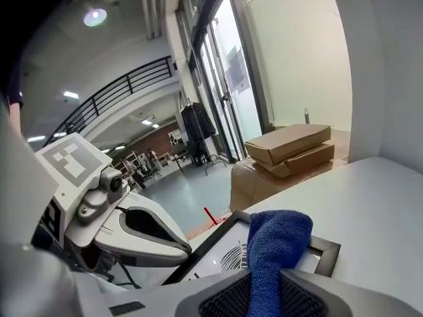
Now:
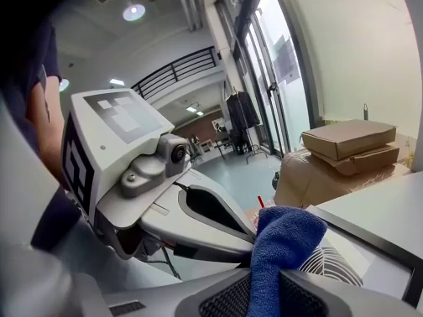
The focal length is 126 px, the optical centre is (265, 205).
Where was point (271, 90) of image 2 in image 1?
[224, 100]
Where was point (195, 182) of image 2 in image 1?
[134, 203]
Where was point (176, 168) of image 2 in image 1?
[116, 195]
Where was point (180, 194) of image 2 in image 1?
[120, 216]
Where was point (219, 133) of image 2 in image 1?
[175, 146]
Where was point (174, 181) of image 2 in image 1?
[116, 206]
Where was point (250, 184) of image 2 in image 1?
[211, 195]
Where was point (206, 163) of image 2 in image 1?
[165, 178]
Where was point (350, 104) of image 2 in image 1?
[296, 109]
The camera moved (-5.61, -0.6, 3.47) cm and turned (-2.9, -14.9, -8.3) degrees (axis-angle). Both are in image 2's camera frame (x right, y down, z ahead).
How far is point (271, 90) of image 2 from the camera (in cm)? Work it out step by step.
In image 1: (224, 100)
Lens distortion: too large to triangulate
Depth by eye ≈ 138.5 cm
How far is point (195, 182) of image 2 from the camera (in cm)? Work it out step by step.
In image 1: (134, 203)
Lens distortion: too large to triangulate
Depth by eye ≈ 12.1 cm
